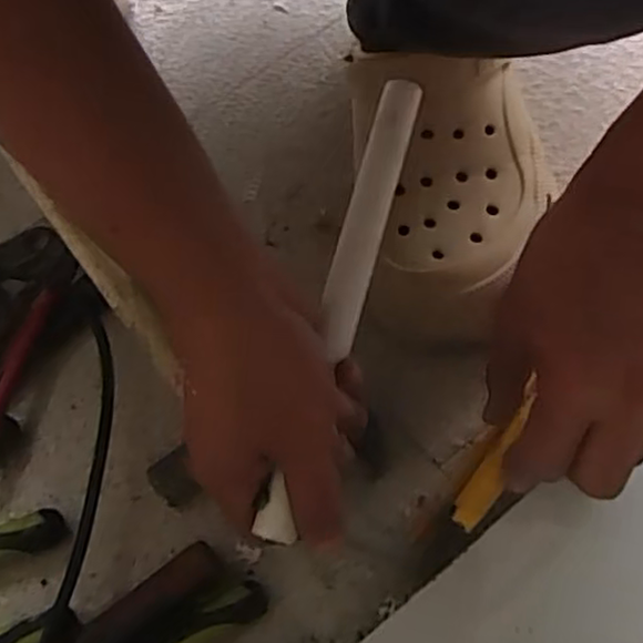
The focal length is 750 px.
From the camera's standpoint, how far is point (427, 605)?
1.154 feet

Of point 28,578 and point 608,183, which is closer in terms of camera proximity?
point 608,183

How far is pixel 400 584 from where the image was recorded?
15.22 inches

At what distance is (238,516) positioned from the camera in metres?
0.339

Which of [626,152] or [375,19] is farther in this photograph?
[375,19]

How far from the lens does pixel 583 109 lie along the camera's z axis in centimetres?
48.7

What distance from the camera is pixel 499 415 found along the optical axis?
0.384 meters

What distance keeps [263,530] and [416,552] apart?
95mm

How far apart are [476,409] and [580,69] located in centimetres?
25.5

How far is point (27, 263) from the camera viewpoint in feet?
1.581

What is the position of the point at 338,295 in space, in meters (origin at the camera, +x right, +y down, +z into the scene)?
(0.008, -0.014, 0.365)

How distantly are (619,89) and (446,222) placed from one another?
0.185 m

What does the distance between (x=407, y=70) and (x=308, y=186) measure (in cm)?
11.3

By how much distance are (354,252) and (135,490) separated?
0.185 metres

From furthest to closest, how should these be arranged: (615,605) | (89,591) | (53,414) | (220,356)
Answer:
(53,414) → (89,591) → (615,605) → (220,356)

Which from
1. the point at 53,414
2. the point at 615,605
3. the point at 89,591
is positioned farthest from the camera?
the point at 53,414

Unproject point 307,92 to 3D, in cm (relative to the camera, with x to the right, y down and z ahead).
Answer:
(-1.0, -16.7, 52.8)

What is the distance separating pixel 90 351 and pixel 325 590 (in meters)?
0.198

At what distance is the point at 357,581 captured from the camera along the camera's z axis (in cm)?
39.0

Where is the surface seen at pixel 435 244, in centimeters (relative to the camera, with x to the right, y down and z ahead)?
(6.1, -4.3, 40.3)

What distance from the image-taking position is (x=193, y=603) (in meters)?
0.373

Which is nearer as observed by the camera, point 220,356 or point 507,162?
point 220,356

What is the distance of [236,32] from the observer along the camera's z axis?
561mm
